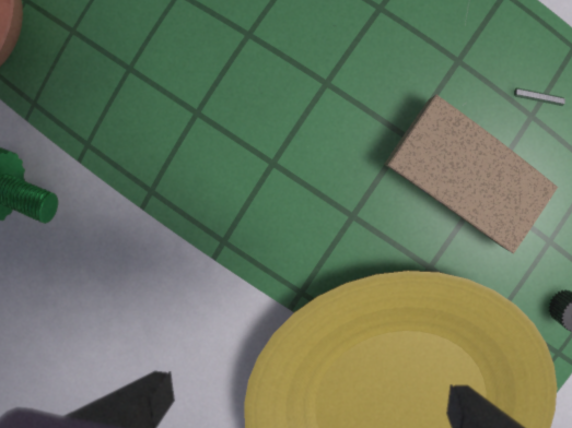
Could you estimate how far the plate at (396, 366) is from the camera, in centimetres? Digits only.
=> 26.4
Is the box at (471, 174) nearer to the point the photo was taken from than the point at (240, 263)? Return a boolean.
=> True
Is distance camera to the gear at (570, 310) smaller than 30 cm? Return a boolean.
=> True
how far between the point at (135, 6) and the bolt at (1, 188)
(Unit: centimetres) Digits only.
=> 13.9
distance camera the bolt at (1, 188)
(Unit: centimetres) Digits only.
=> 25.6
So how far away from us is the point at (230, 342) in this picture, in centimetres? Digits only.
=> 28.2
